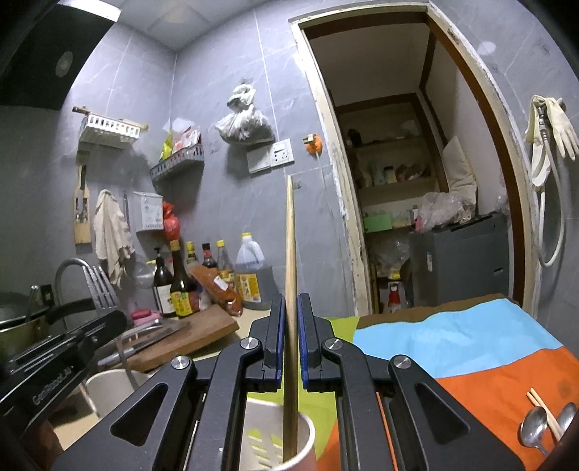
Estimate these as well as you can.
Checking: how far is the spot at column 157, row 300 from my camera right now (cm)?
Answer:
70.3 cm
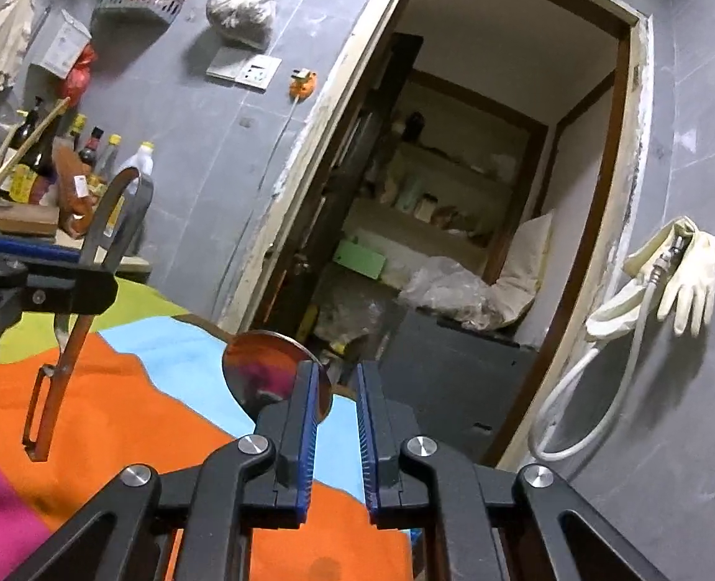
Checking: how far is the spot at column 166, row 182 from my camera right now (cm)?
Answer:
77.4 cm
